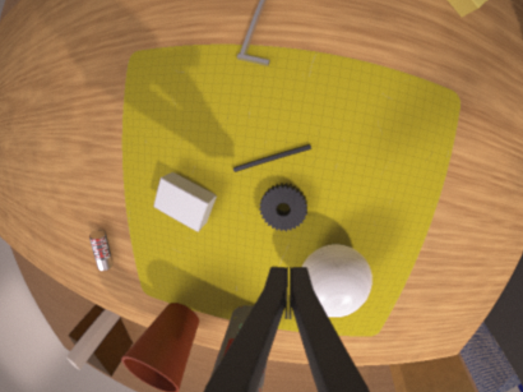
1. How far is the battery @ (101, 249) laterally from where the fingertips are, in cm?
The TCP must translate sideways to align with the battery @ (101, 249), by 24.6 cm left.
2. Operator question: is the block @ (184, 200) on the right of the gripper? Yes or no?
no
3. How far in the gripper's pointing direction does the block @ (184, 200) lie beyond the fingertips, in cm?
The forward distance from the fingertips along the tool axis to the block @ (184, 200) is 8.0 cm.
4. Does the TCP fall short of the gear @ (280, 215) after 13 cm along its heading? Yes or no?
no
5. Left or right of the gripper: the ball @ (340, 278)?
Horizontally, the ball @ (340, 278) is offset from the gripper to the right.
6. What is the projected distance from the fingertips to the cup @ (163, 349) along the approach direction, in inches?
Measured along the approach axis, the fingertips are short of the cup @ (163, 349) by 0.9 in.
